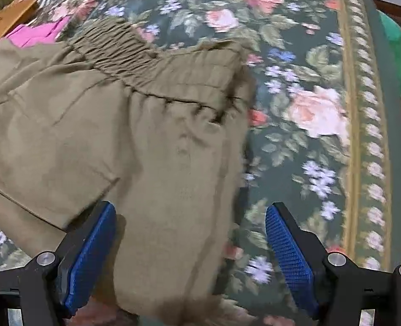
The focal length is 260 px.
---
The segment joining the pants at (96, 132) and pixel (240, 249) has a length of ten centimetres.
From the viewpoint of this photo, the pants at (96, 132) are thirteen centimetres away.
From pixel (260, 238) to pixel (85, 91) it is fourteen centimetres.
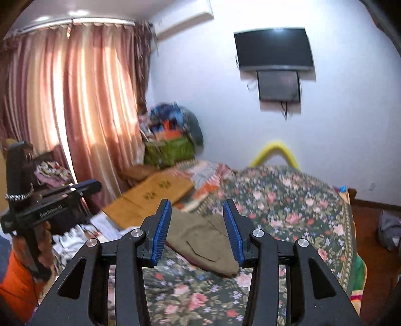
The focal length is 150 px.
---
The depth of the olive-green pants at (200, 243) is forty-two centimetres.
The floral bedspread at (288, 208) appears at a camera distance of fifty-five centimetres.
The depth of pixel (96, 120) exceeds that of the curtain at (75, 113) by twenty centimetres.
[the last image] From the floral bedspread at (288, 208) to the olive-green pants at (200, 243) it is forty centimetres.
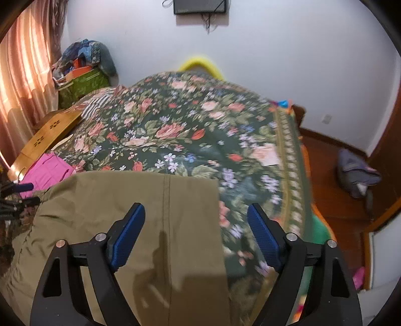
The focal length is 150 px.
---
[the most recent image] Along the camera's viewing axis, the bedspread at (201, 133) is thirty-one centimetres out.
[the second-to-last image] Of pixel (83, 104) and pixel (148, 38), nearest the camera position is pixel (83, 104).
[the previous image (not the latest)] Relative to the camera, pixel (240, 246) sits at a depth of seven centimetres.
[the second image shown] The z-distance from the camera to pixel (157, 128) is one hundred seventy-nine centimetres.
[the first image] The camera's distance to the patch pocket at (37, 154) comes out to twelve centimetres.
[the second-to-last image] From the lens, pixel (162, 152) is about one hundred sixty-nine centimetres away.
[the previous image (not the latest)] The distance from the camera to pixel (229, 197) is seventy-one centimetres.
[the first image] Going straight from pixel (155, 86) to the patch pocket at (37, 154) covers eight centimetres.
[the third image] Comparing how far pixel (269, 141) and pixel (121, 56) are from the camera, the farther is pixel (121, 56).
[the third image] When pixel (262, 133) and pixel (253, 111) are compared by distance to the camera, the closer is pixel (262, 133).
